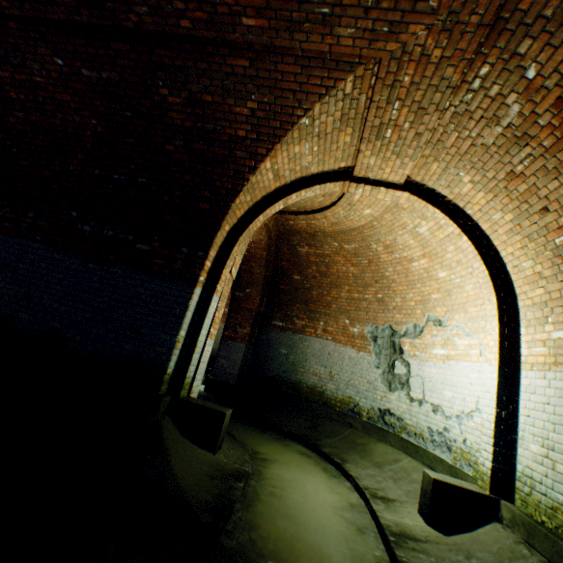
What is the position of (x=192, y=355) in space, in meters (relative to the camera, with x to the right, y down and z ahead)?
(-1.32, 1.10, 4.59)

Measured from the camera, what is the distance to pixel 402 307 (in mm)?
7304

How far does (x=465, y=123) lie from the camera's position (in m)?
3.61

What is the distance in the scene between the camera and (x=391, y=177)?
4869 mm

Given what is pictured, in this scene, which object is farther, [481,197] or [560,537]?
[481,197]

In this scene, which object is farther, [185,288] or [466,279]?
[466,279]

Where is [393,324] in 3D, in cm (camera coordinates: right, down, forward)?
(269, 104, 750)

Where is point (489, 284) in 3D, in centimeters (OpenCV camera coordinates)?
(304, 4, 457)

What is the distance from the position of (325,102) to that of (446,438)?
5.61 meters

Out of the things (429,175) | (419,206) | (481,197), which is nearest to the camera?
(481,197)

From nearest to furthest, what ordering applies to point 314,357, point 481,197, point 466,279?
point 481,197 < point 466,279 < point 314,357

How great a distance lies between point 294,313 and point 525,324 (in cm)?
587

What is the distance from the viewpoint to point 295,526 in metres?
3.33

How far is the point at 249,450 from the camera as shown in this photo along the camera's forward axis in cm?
494

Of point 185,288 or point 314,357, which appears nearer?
point 185,288

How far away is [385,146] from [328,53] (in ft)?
4.83

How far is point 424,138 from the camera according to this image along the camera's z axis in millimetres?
3954

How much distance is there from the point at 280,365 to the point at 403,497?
4808 mm

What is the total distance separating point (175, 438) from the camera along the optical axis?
156 inches

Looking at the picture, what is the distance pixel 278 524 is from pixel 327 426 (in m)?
4.45

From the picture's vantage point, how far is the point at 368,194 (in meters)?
5.26

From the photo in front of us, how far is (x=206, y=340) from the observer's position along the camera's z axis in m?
4.90

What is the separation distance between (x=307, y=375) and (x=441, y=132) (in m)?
6.66
